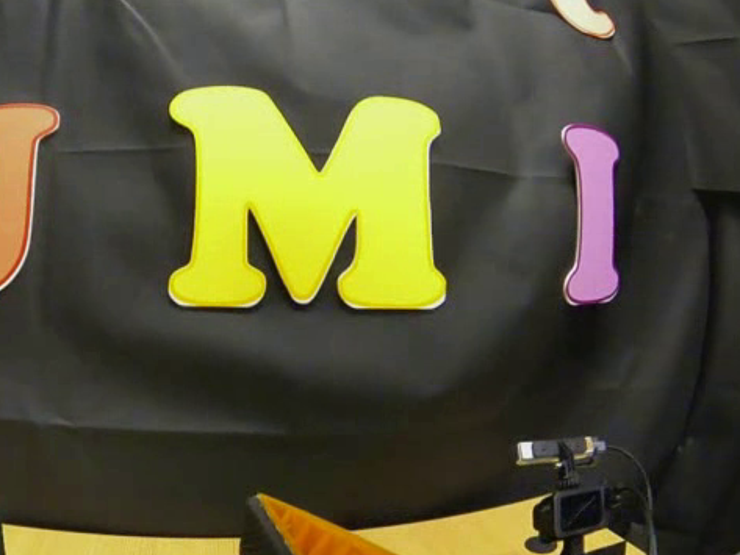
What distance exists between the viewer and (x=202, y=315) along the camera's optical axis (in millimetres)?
511

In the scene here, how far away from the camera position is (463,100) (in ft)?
2.231

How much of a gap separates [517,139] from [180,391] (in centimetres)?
60.5

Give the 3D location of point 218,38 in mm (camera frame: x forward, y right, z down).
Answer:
(562, -159, -352)

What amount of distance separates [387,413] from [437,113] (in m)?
0.435

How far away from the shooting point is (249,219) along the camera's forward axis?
53.8 cm

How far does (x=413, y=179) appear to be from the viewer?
0.617 meters

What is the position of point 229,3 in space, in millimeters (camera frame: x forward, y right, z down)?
(579, -143, -426)

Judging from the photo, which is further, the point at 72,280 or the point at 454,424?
the point at 454,424

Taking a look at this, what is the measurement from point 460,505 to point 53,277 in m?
0.639

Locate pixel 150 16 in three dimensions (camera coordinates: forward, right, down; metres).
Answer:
(0.535, -0.241, -0.399)

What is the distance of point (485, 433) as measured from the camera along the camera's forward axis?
0.649m

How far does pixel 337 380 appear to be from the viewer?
55.8cm

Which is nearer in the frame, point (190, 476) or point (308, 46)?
point (190, 476)

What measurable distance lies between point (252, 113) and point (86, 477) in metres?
0.524

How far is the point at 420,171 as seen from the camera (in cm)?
62.2

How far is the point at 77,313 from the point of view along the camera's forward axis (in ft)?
1.508

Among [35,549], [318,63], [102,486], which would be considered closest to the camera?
[35,549]

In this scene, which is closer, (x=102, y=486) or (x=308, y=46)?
(x=102, y=486)

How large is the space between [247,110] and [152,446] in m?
0.455

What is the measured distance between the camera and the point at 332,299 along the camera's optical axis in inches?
22.37

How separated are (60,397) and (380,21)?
720 mm

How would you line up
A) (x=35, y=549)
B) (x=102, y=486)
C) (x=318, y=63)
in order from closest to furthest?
(x=35, y=549), (x=102, y=486), (x=318, y=63)
